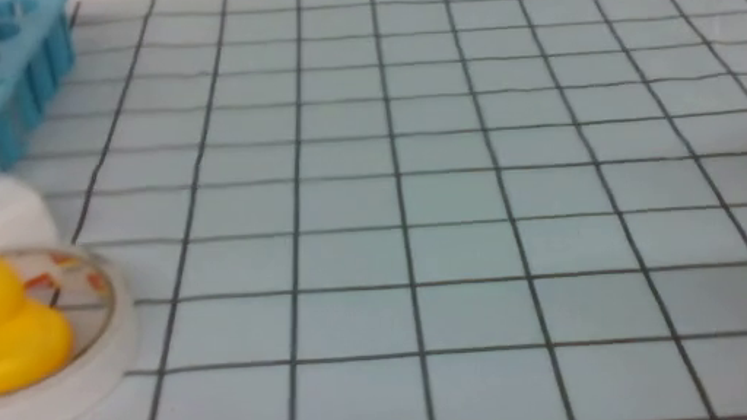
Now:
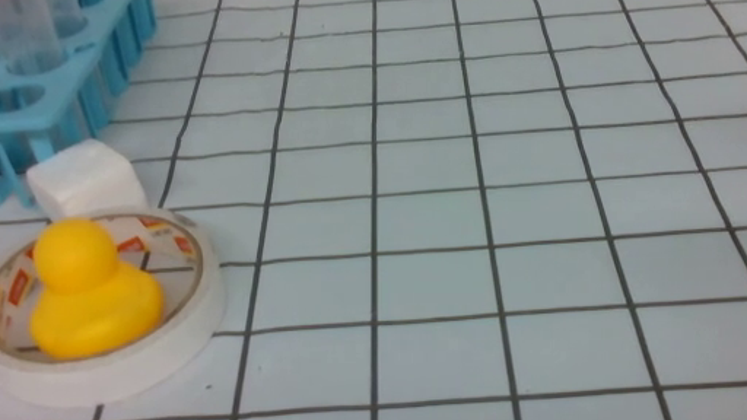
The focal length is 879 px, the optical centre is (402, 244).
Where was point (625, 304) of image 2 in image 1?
[543, 343]
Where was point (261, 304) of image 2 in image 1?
[177, 342]
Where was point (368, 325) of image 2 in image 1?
[287, 364]
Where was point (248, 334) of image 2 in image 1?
[162, 373]
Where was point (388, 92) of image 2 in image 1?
[312, 130]
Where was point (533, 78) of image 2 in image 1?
[455, 119]
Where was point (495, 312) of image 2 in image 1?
[415, 351]
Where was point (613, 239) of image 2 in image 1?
[533, 279]
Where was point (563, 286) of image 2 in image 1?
[483, 324]
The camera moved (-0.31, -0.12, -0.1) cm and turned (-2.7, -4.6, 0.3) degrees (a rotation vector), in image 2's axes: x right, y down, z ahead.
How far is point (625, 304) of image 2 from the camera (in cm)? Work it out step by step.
Same point in image 1: (543, 343)
Lens distortion: small
Corrected for the turn = (543, 343) rotated by (2.7, 4.6, -0.3) degrees = (616, 302)
Shift in x = 616 - 625 = -9 px, too small to triangulate
Depth by eye ~ 30.8 cm
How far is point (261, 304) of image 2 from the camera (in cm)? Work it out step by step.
Same point in image 1: (177, 342)
Lens distortion: small
Corrected for the turn = (177, 342) rotated by (2.7, 4.6, -0.3) degrees = (252, 300)
Shift in x = 252 - 261 = -9 px, too small to triangulate
Depth by eye ~ 31.6 cm
